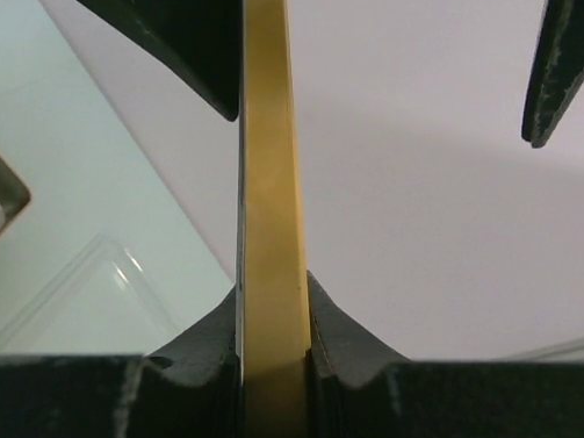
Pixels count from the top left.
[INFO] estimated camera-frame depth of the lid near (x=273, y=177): 9 centimetres
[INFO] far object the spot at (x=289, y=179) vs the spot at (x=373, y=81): the spot at (x=373, y=81)
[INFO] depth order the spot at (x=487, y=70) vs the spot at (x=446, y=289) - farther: the spot at (x=446, y=289)
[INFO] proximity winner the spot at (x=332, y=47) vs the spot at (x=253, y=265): the spot at (x=253, y=265)
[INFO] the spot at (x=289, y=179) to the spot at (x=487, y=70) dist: 51 centimetres
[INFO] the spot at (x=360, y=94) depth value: 55 centimetres
